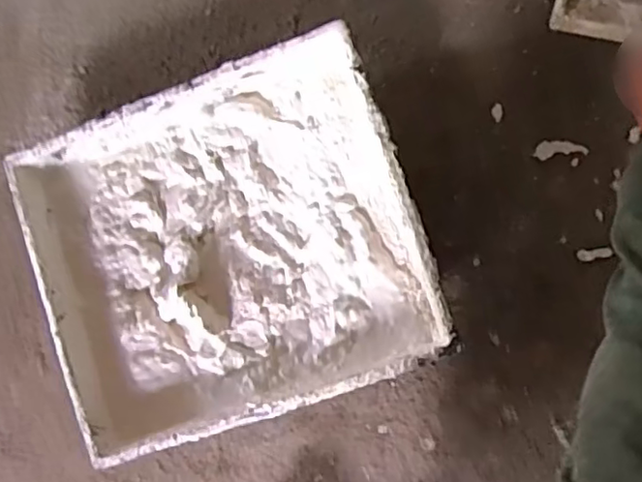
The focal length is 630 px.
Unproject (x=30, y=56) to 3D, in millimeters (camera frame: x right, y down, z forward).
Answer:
(-299, -189, 644)

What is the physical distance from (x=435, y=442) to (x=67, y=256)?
0.38m

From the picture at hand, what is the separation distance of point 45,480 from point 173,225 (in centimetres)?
27.7

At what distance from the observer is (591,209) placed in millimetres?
558

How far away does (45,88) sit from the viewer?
2.090 ft

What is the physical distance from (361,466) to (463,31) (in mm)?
410

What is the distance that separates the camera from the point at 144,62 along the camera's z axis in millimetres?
628

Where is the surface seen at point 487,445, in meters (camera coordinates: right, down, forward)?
(0.148, 0.183, 0.557)

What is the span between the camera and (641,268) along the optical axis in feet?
1.24

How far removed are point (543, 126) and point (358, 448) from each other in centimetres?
33.6

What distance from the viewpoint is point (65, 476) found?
589 millimetres

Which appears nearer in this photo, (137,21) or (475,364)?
(475,364)

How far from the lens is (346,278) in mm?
542

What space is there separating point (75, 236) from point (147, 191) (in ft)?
0.28

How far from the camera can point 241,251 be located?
0.56m

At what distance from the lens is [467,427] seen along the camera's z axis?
1.835 ft

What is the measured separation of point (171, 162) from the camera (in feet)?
1.91

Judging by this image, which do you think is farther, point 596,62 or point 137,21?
point 137,21

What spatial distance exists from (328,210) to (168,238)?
152 mm

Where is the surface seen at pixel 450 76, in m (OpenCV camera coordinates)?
(0.119, -0.150, 0.585)

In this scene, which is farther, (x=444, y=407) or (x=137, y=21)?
(x=137, y=21)
